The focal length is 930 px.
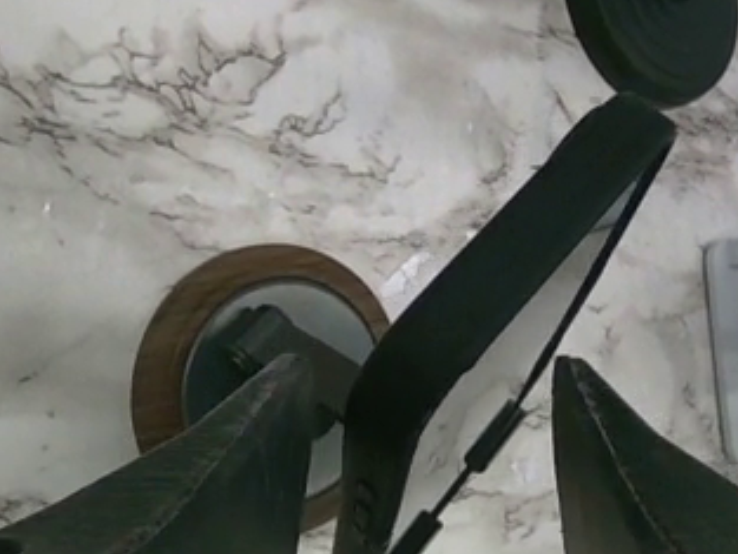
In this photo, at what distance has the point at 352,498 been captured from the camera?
0.521 feet

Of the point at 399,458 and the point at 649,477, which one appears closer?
the point at 649,477

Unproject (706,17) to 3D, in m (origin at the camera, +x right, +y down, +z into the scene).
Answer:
(0.160, -0.123, 0.421)

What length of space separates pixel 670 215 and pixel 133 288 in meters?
0.256

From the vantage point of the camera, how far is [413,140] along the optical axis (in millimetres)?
343

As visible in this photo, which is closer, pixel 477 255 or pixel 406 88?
pixel 477 255

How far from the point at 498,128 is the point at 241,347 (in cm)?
14.7

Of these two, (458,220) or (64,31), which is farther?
(458,220)

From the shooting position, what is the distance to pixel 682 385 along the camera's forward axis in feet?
1.386

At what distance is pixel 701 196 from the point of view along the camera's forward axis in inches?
17.23

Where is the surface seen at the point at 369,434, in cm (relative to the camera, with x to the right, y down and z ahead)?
(0.0, 2.2, 13.3)

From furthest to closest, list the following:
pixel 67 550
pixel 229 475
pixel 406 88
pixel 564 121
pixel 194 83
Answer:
pixel 564 121 > pixel 406 88 > pixel 194 83 > pixel 229 475 > pixel 67 550

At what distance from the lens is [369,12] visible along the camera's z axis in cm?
33.5

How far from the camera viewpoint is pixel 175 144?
293 mm

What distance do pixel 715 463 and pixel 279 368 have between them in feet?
1.156

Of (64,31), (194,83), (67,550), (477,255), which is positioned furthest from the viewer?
(194,83)

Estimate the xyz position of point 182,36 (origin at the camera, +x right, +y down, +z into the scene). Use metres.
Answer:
(-0.057, -0.075, 0.295)

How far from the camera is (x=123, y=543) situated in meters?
0.079

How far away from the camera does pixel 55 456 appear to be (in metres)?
0.269

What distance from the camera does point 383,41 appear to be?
0.337 meters

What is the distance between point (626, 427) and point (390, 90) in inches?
9.75

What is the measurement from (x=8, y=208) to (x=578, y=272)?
174 millimetres

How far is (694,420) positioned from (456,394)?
326mm
